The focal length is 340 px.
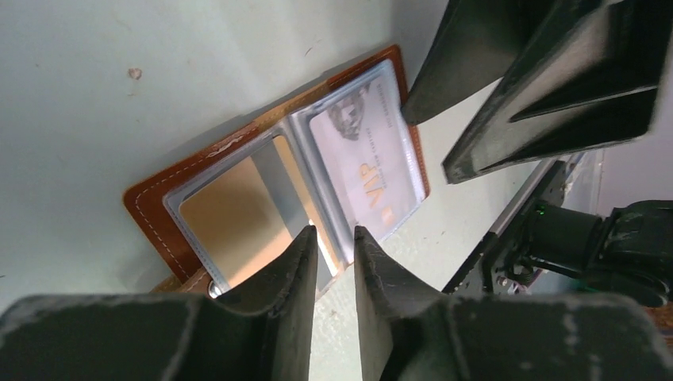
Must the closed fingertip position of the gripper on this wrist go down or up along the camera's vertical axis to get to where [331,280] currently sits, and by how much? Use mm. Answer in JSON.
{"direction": "down", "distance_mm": 33}

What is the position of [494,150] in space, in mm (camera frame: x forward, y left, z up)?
(149, -68, 18)

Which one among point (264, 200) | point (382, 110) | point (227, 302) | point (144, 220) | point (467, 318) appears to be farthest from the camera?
point (382, 110)

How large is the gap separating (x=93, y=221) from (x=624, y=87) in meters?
0.197

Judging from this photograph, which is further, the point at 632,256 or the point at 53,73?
the point at 632,256

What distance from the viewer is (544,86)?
134 millimetres

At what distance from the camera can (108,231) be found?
0.118 metres

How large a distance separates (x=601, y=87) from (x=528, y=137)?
0.100 feet

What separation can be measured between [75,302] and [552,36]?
0.490 ft

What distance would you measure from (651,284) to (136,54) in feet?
1.290

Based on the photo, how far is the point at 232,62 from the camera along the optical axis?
134 mm

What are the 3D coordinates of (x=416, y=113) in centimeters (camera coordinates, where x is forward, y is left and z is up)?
(20.0, -4.6, 4.6)

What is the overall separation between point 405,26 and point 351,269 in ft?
0.481

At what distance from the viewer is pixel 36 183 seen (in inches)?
4.05

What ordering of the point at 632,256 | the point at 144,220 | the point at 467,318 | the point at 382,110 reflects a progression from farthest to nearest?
1. the point at 632,256
2. the point at 382,110
3. the point at 144,220
4. the point at 467,318

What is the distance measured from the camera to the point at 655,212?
30.9 centimetres

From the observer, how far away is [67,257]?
0.112m

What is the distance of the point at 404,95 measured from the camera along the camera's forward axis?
19.8 centimetres

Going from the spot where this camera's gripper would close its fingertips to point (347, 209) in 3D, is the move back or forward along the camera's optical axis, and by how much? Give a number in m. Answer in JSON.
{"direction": "forward", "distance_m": 0.030}

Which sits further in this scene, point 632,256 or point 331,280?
point 632,256

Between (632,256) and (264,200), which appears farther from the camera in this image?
(632,256)

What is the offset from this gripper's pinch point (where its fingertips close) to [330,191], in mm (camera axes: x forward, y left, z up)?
(21, 2, 18)

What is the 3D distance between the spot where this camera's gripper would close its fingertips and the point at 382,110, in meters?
0.073

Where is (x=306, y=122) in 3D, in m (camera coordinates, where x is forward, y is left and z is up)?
(0.153, 0.014, 0.031)

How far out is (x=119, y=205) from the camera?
0.390 ft

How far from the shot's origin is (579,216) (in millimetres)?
357

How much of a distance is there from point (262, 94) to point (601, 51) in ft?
0.440
